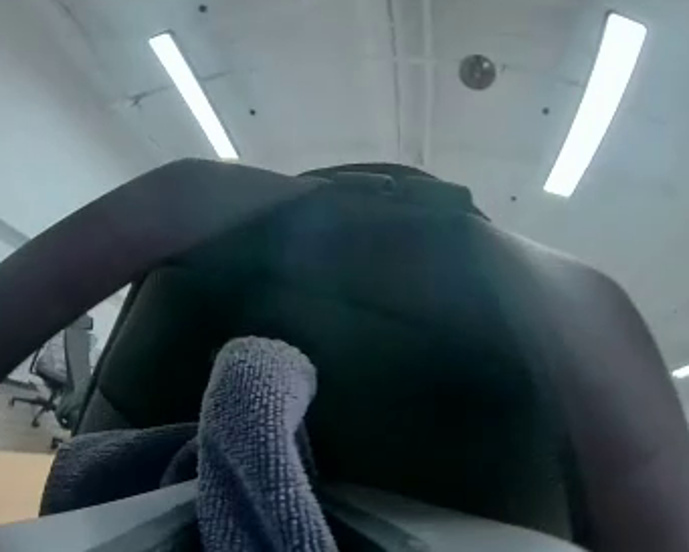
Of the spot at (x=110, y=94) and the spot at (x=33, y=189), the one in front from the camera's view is the spot at (x=33, y=189).
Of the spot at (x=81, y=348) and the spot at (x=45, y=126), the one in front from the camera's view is the spot at (x=81, y=348).
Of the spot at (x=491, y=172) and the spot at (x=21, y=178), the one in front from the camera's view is the spot at (x=21, y=178).
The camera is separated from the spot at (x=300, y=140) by 3.1 m.
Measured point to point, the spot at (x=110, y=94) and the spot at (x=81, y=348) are 2.7 m apart.
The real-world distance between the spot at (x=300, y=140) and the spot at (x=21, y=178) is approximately 2.8 m.
